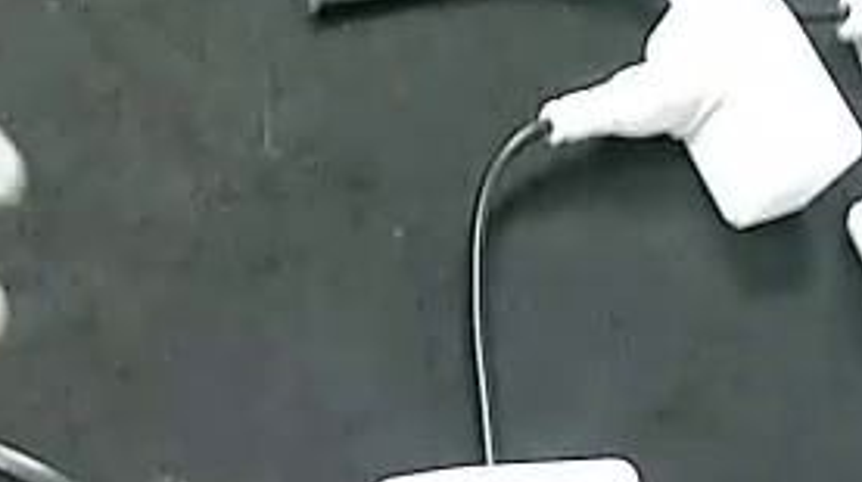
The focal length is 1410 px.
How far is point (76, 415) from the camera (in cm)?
27.0
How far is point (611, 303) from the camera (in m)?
0.302
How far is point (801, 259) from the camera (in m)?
0.316
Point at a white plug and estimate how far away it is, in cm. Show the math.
Pixel: (729, 79)
Edges: (645, 44), (805, 205)
Apparent span = √((805 - 645)² + (205 - 44)²) = 227 px
True span ≈ 5.0 cm
Depth = focal length · true span / apparent span = 1410 · 5.0 / 227 = 31.1 cm
